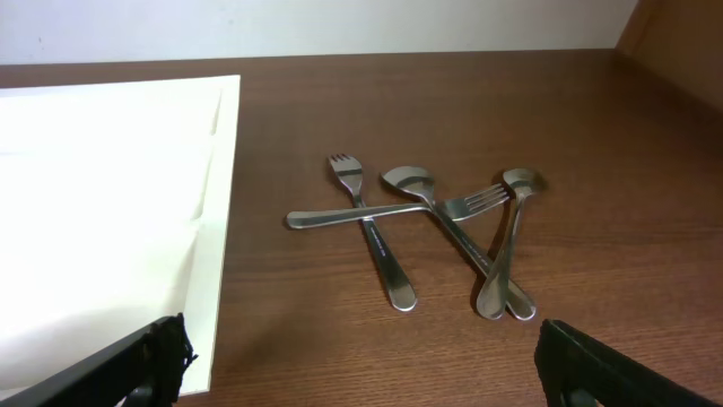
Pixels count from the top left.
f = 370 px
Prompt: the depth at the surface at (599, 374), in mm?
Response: Looks like 70 millimeters.

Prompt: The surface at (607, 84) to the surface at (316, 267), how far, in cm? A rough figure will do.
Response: I get 52 centimeters.

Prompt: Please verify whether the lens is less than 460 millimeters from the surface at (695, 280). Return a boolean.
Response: true

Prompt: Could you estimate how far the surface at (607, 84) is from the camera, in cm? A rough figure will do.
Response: It's 54 centimeters away.

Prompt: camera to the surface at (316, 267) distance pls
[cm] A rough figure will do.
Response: It's about 28 centimeters away.

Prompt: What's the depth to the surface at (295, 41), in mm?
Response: The surface at (295, 41) sits about 559 millimeters away.

